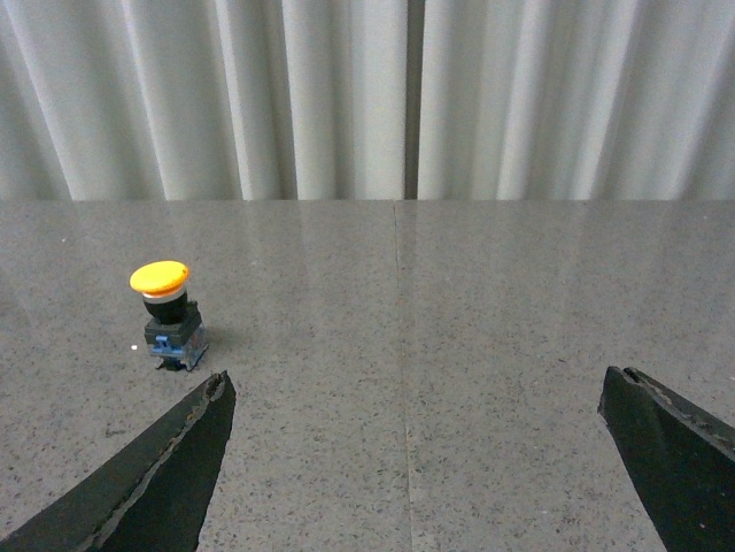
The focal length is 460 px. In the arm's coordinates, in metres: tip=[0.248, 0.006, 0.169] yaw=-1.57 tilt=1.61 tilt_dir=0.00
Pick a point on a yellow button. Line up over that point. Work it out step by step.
Yellow button: pixel (164, 276)
Going straight down, the gripper lands: below the image
Error right in the image ≈ -0.152 m
Error up in the image ≈ 0.205 m
Image right, in the arm's axes = (cos(yaw), sin(yaw)) = (cos(-1.57), sin(-1.57)) = (0.001, -1.000)
Image up, in the arm's axes = (-sin(yaw), cos(yaw)) = (1.000, 0.001)
Move = error right · image right + error up · image up = -0.152 · (0.001, -1.000) + 0.205 · (1.000, 0.001) = (0.205, 0.152) m
Target = tip + move = (0.248, 0.006) + (0.205, 0.152) = (0.453, 0.158) m
Distance to move = √(0.205² + 0.152²) = 0.255 m
Lined up before moving (within 0.02 m)? 0.255 ≥ 0.02, so no
